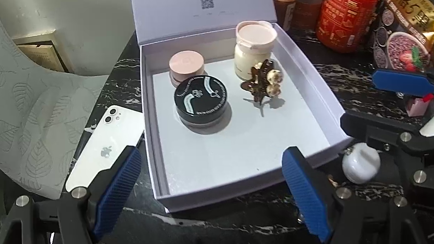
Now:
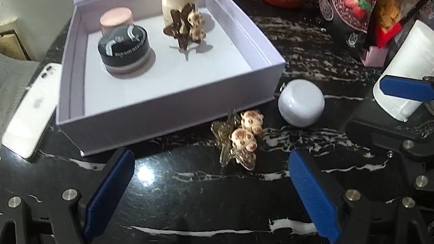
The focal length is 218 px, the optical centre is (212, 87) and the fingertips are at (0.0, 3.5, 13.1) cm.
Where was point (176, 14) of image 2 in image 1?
[257, 72]
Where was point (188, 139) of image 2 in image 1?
[268, 197]
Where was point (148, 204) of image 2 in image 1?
out of view
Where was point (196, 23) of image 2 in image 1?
[275, 83]
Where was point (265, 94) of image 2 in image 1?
[333, 156]
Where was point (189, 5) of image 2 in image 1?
[267, 61]
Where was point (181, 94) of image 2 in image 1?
[270, 172]
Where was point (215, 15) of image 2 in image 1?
[283, 64]
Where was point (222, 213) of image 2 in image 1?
out of view
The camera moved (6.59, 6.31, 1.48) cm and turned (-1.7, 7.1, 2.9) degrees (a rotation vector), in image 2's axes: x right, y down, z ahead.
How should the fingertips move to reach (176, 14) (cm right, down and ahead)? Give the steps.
In image 1: (257, 72)
Lens distortion: small
Without the rotation = (257, 72) rotated by (1.7, -7.1, -2.9) degrees = (229, 64)
Shift in x = 229 - 176 = 53 px
Pixels from centre = 229 - 212 = 17 px
Depth = (focal length * move right - pixels from centre * move ahead) / shift = (218 * 6.59 - 17 * 1.48) / 53 = (1436.62 - 25.16) / 53 = 1411.46 / 53 = 26.6 cm
Right of the camera: about -4.7 cm
Down from the camera: about -9.4 cm
From the fingertips = (right, down, depth) - fingertips = (-4.7, -9.4, 26.6) - (0.0, 3.5, 13.1) = (-4.7, -12.9, 13.5) cm
Between the fingers? no
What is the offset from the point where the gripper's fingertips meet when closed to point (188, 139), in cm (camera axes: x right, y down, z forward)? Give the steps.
In image 1: (268, 197)
Lens distortion: too large to triangulate
Depth: about 21.4 cm
Right of the camera: about -2.5 cm
Down from the camera: about 5.2 cm
From the fingertips = (right, down, depth) - fingertips = (-2.5, 5.2, 21.4) - (0.0, 3.5, 13.1) = (-2.5, 1.7, 8.3) cm
Between the fingers? no
